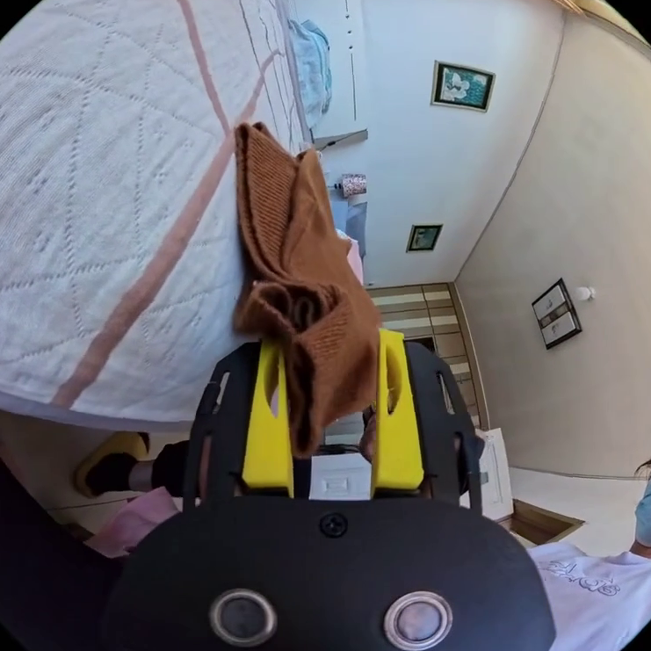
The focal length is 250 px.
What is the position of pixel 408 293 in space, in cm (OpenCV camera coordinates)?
(136.0, -52.3, 388.0)

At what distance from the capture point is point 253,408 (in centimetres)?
8.0

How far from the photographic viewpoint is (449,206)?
239.0 centimetres

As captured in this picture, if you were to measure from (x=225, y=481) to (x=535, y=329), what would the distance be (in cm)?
308.7

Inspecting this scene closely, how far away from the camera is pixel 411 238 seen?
9.448 ft

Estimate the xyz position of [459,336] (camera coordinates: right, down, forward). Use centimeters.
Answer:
(215.8, 15.2, 361.5)

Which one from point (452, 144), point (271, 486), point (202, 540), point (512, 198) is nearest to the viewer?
point (202, 540)

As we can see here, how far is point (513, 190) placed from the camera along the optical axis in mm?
2006

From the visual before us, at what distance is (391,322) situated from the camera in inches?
147.62

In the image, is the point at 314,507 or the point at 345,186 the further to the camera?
the point at 345,186

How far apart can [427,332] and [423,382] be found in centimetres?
392.2

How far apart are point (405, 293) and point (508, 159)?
250.7 cm

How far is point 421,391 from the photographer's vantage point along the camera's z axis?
0.085m

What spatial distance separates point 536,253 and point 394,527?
298.3cm

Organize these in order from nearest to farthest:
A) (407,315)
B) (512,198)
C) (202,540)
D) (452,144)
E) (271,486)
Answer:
(202,540), (271,486), (452,144), (512,198), (407,315)

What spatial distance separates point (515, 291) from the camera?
7.804ft

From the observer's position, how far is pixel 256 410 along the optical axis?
0.079m

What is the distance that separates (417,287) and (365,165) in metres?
2.442

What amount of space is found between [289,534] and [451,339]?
4.093 metres

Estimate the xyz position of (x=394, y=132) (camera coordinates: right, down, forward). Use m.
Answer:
(0.569, -1.593, 1.622)

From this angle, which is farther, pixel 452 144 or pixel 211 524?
pixel 452 144

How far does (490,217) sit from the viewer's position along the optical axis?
2519 mm

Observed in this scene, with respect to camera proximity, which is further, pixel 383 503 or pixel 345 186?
pixel 345 186
